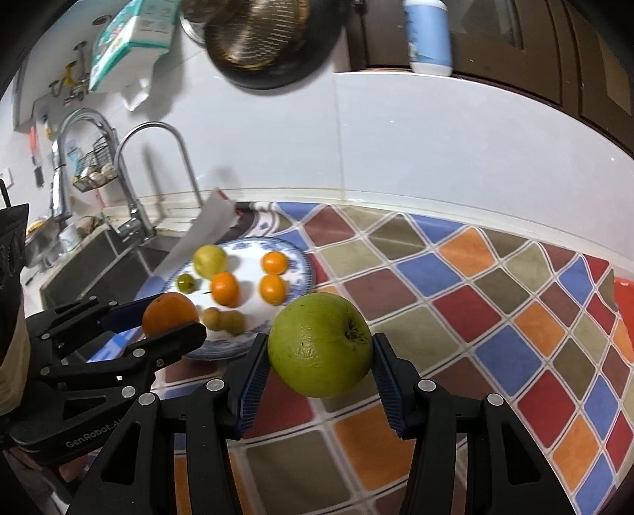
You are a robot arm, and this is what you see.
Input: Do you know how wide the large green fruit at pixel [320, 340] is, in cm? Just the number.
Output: 4.5
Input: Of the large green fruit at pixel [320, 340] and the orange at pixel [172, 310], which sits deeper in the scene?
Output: orange
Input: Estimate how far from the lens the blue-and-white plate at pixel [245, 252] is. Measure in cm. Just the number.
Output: 35.6
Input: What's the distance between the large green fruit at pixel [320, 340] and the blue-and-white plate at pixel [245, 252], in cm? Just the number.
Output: 29.3
